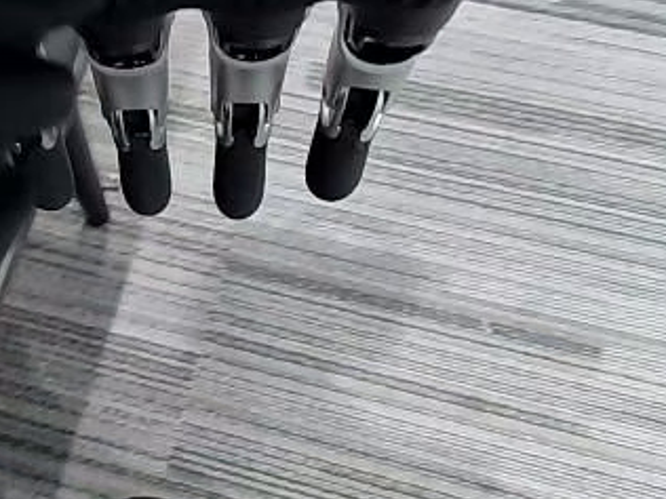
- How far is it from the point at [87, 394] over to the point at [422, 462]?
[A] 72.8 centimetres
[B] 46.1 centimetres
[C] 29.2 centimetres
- C
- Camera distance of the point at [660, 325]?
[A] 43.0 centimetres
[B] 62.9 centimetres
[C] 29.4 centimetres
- B
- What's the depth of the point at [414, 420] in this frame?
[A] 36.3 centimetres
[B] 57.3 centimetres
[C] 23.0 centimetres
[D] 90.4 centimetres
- B
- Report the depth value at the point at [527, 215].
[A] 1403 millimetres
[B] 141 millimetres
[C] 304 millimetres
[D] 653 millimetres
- D
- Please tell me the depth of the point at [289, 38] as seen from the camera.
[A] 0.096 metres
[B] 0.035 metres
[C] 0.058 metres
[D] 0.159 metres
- D
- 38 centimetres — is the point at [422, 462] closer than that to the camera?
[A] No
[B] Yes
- A
